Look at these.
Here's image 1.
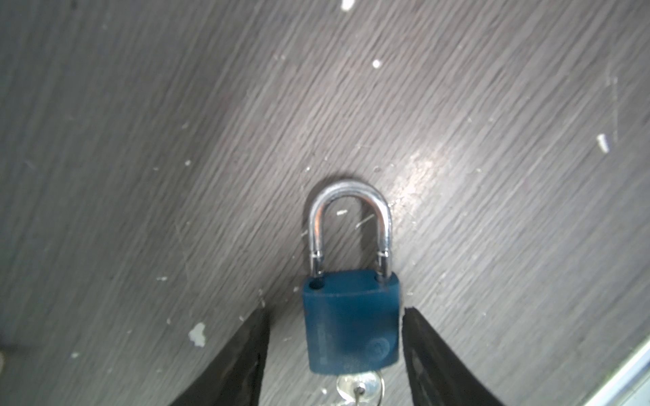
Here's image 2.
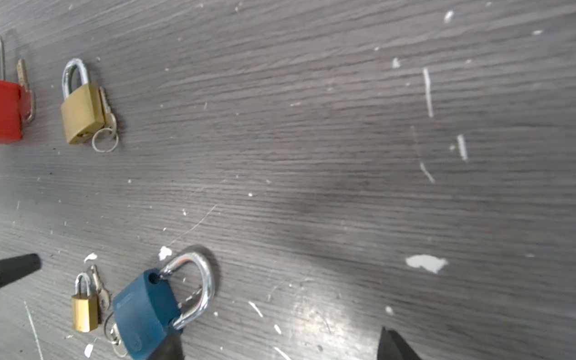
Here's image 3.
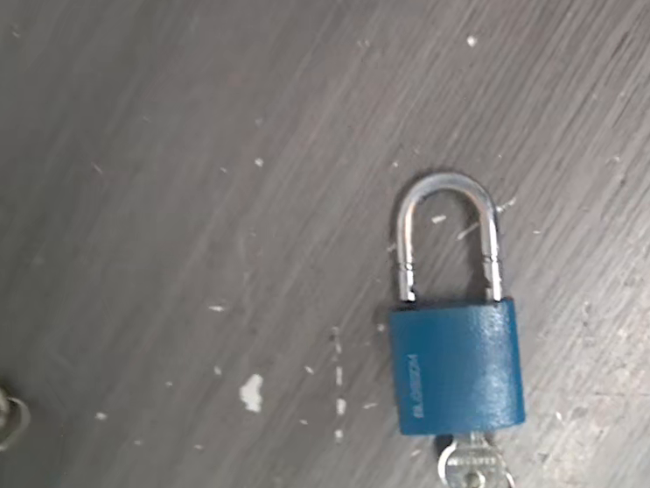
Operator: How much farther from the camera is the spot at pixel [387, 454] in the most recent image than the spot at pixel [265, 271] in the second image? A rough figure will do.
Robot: 0.04 meters
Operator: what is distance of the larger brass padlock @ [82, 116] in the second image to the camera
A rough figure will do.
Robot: 0.19 meters
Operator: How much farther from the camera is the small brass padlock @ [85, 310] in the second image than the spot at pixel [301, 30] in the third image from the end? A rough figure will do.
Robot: 0.12 meters
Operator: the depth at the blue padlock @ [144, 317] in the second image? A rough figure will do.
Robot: 0.16 meters
